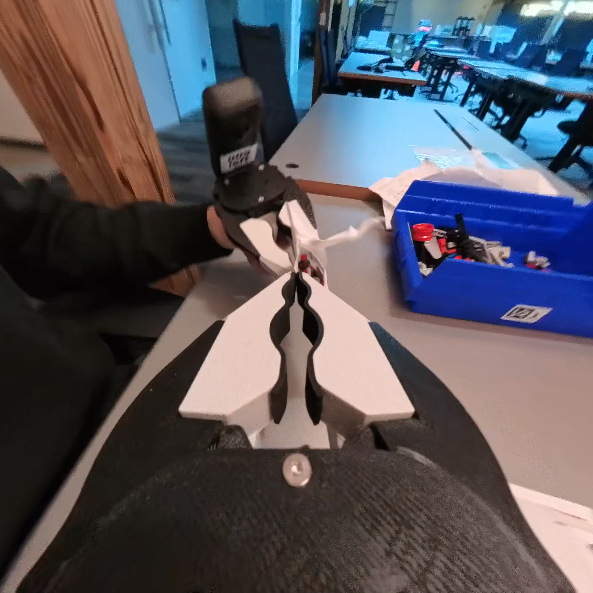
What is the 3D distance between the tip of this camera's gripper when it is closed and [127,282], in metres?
0.325

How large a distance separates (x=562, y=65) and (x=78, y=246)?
5.235 m

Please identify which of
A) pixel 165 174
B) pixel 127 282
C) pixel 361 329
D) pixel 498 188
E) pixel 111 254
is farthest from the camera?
pixel 165 174

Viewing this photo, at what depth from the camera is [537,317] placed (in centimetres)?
31.4

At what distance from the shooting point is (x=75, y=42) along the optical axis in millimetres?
450

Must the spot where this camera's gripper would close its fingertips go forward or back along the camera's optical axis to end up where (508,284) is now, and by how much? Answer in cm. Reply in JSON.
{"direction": "forward", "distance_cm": 12.5}

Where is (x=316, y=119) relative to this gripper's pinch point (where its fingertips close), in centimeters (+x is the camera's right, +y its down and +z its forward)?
(7.8, -67.4, 81.6)

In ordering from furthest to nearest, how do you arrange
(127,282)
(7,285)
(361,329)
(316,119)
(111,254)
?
(316,119) → (127,282) → (111,254) → (7,285) → (361,329)

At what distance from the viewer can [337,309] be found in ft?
0.332

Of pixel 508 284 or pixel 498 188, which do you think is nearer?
pixel 508 284

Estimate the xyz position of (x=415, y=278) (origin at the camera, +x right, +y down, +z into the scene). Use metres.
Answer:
(0.153, -0.024, 0.318)

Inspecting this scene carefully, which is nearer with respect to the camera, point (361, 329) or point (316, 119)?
point (361, 329)

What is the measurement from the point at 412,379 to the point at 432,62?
7134 millimetres

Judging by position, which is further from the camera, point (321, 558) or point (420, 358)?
point (420, 358)

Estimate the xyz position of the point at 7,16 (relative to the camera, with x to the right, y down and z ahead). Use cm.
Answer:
(-48.5, -46.9, 41.7)

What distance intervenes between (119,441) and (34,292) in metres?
0.426

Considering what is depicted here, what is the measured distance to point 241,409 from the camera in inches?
2.55

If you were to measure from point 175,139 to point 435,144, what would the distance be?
3.221 meters

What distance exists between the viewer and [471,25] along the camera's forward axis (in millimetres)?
4512

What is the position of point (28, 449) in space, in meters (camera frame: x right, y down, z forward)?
(-0.197, 0.113, 0.183)

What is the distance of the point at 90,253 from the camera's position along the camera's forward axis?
1.068ft

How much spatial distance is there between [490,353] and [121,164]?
31.63 inches

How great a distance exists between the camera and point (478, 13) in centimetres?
442.7

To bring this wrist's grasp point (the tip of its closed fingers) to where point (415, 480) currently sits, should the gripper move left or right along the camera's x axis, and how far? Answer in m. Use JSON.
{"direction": "right", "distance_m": 0.023}

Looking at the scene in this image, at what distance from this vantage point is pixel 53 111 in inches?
20.20

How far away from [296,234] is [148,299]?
29.3 cm

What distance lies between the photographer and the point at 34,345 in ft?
0.684
